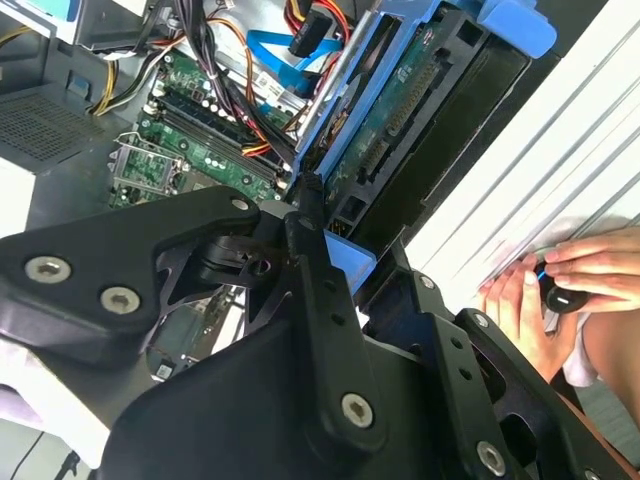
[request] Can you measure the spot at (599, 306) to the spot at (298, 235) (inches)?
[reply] The distance separating the spot at (599, 306) and the spot at (298, 235) is roughly 18.1 inches.
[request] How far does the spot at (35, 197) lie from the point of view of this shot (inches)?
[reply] The spot at (35, 197) appears at a camera distance of 12.2 inches.
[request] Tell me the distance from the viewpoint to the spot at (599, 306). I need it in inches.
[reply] The estimated depth of the spot at (599, 306) from the camera is 17.1 inches.
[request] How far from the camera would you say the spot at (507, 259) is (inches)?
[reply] The camera's distance to the spot at (507, 259) comes out to 18.8 inches.
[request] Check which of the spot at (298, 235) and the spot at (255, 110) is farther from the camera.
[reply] Of the two, the spot at (298, 235) and the spot at (255, 110), the farther is the spot at (255, 110).
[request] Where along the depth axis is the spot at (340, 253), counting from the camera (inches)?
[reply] From the lens, the spot at (340, 253) is about 4.9 inches away.
